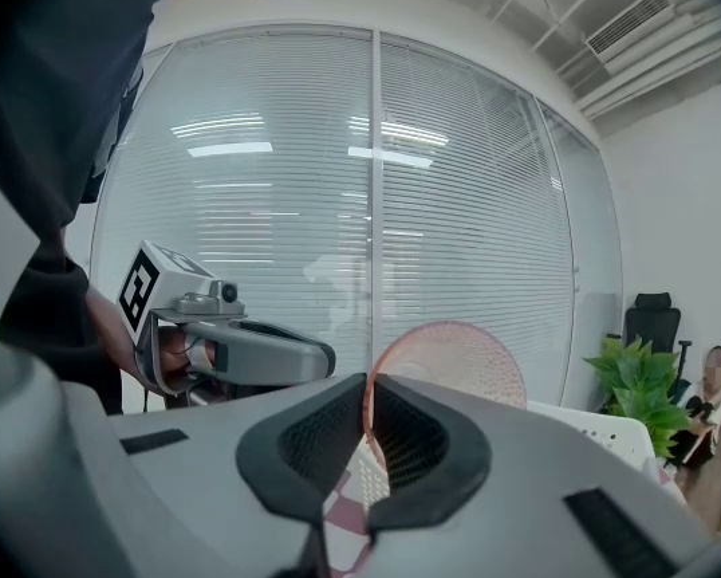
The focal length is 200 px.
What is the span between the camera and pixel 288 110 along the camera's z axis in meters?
0.561

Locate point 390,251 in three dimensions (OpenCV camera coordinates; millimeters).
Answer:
(94, -118, 625)

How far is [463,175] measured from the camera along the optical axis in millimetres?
666

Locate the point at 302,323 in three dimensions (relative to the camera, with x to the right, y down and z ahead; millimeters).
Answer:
(-174, 104, 593)

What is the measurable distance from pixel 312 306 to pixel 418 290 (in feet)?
1.113

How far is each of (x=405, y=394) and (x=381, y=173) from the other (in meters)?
0.679

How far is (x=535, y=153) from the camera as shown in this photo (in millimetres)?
733

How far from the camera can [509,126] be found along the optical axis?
708 mm

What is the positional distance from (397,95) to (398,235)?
24.04 inches

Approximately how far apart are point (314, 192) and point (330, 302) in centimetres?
34.4

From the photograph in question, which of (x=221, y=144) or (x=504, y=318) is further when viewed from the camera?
(x=504, y=318)

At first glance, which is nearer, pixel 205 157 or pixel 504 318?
pixel 205 157

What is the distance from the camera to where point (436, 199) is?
0.650m

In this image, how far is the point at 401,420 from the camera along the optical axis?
7.2 cm

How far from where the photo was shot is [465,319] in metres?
0.676

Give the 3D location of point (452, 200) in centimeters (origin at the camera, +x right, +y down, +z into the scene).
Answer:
(33.5, -32.4, 66.0)

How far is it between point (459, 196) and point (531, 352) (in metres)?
0.771

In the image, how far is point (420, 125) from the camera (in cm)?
63.5

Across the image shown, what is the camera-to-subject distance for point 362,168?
0.605m

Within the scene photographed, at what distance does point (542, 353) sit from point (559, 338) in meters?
0.167
